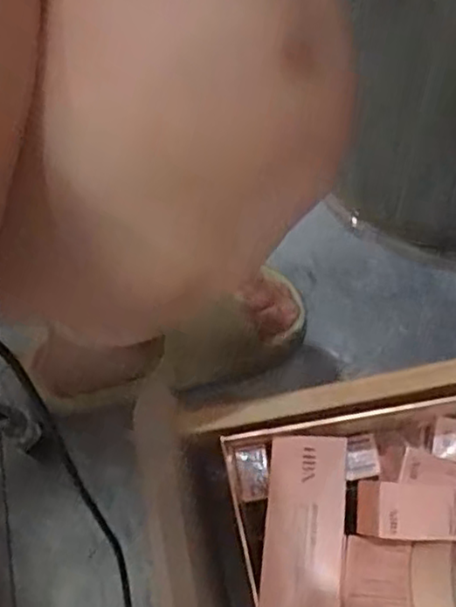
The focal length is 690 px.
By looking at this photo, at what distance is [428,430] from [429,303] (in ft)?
0.610

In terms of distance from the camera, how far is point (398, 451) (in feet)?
1.570

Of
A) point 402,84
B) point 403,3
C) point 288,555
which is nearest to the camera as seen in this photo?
point 403,3

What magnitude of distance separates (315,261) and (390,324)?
0.093 metres

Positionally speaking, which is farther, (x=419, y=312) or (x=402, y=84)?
(x=419, y=312)

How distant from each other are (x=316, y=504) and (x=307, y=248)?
31.3 centimetres

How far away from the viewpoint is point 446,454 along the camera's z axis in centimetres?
45.5

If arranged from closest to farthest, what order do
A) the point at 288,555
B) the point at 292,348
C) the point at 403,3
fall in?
the point at 403,3 < the point at 288,555 < the point at 292,348

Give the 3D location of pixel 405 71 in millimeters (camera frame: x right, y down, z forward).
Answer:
(102, -131, 406)

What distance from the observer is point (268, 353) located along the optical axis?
634 millimetres

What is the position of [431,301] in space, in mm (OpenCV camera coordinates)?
(187, -1, 637)

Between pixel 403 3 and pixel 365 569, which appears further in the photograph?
pixel 365 569

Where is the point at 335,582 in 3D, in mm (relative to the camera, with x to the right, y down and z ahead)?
(59, 154, 370)

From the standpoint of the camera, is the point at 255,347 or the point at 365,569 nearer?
the point at 365,569

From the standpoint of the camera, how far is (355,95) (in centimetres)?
47.6

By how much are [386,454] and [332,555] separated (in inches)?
4.81

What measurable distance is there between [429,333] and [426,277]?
5.2cm

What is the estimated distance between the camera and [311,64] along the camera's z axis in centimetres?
44.6

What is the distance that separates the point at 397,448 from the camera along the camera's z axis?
479 mm

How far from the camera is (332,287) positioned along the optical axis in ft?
2.173

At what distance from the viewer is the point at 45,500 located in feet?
1.992

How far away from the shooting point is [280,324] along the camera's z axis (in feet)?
2.062

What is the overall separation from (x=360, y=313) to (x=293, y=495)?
0.980 feet
